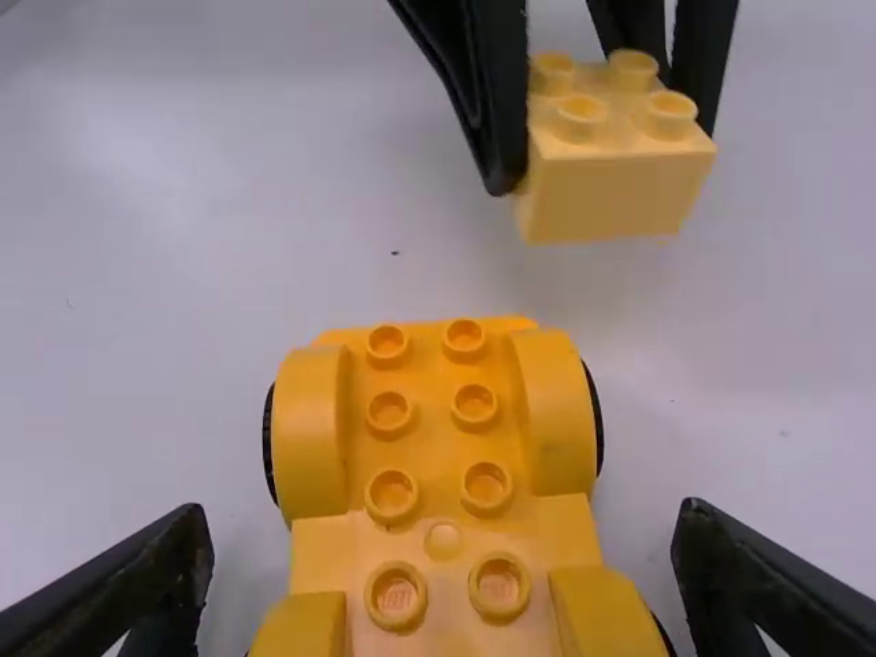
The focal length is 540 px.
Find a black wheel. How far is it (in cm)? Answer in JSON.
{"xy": [268, 407], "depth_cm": 9.9}
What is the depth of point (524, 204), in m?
0.100
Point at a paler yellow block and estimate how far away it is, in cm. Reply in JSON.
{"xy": [622, 156], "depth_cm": 9.1}
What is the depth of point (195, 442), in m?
0.124
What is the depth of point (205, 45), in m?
0.257
